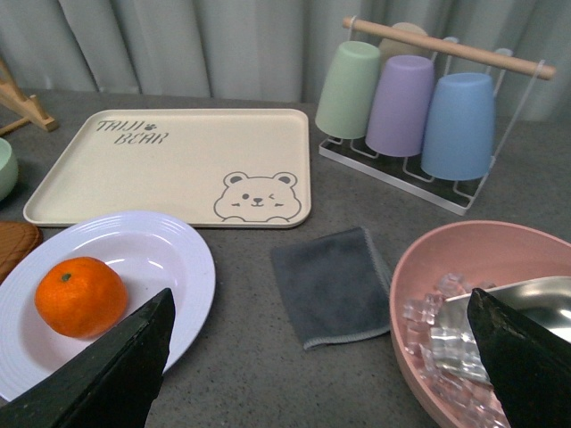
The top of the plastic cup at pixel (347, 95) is 16.6 centimetres above the work surface.
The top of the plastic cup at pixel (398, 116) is 16.5 centimetres above the work surface.
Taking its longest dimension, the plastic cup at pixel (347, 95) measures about 12.1 centimetres.
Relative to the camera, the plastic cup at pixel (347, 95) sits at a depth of 45.1 centimetres.
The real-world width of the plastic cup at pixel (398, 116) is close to 6.3 centimetres.
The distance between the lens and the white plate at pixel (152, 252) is 41.7 centimetres.
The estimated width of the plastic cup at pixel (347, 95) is 6.6 centimetres.
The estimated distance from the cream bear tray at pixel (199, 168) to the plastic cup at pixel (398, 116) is 29.2 centimetres.
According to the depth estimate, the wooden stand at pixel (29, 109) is 61.0 centimetres from the camera.
